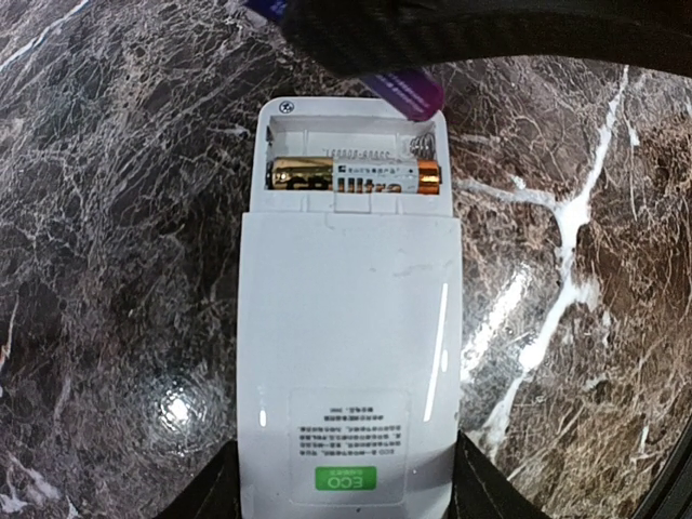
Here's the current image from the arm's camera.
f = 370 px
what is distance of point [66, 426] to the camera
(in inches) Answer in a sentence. It's about 3.7 inches away.
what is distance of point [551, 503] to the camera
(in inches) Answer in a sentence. It's about 3.8 inches away.
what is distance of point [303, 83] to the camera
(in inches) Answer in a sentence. It's about 4.4 inches away.
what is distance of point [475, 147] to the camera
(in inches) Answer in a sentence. It's about 4.3 inches away.
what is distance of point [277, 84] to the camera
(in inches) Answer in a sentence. It's about 4.3 inches away.
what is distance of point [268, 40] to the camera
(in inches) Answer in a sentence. It's about 4.4 inches away.
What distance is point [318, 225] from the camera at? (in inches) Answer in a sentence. That's 3.4 inches.
